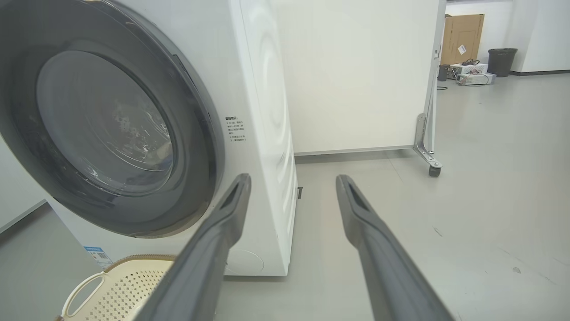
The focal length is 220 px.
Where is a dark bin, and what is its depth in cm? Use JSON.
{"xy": [500, 60], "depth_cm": 234.9}
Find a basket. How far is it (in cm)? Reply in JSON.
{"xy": [111, 267], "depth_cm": 52.6}
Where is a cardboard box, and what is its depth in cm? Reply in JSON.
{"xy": [461, 38], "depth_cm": 255.8}
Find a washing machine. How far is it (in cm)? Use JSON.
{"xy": [262, 111], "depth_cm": 43.1}
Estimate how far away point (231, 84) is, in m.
0.346
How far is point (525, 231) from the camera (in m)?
0.632
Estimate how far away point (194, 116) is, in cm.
34.5
